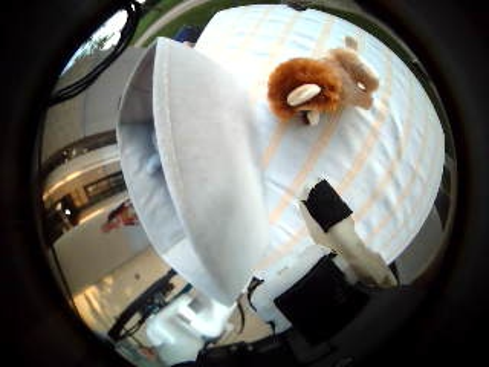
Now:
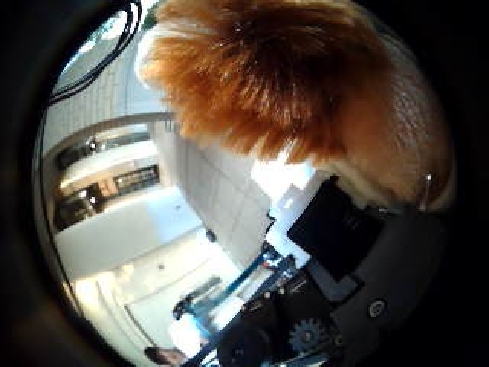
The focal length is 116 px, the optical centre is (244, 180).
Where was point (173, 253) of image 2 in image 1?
[146, 261]
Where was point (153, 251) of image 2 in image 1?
[128, 261]
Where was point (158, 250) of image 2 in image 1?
[132, 259]
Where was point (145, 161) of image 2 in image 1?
[113, 167]
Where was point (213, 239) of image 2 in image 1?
hidden
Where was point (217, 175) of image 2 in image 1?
hidden
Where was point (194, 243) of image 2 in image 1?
hidden
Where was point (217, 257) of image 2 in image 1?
hidden
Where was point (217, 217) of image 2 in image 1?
hidden
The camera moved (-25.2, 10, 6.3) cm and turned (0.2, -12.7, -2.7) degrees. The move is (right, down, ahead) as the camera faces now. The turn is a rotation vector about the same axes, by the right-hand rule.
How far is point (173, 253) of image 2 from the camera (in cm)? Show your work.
Match in image 1: (146, 261)
Lens distortion: too large to triangulate
Estimated depth: about 232.3 cm
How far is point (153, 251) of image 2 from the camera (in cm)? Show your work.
Match in image 1: (128, 261)
Lens distortion: too large to triangulate
Estimated depth: about 212.9 cm
